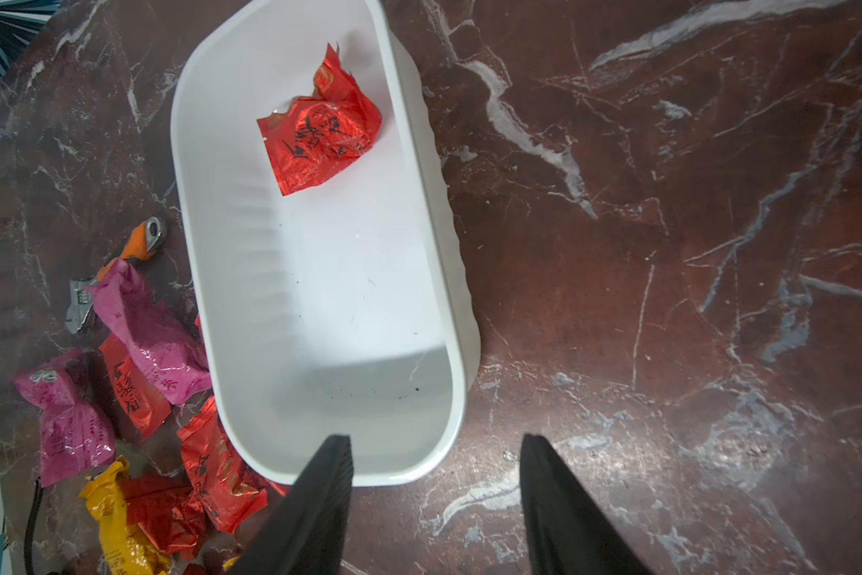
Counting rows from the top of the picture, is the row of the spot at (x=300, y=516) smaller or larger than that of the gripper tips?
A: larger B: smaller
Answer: A
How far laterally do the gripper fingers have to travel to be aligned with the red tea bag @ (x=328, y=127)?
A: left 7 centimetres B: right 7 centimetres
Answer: A
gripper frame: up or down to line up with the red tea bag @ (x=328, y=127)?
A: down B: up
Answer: B
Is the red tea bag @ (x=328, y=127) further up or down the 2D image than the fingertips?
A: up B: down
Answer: A
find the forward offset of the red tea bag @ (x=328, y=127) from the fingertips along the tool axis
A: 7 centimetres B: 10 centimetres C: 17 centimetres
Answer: C
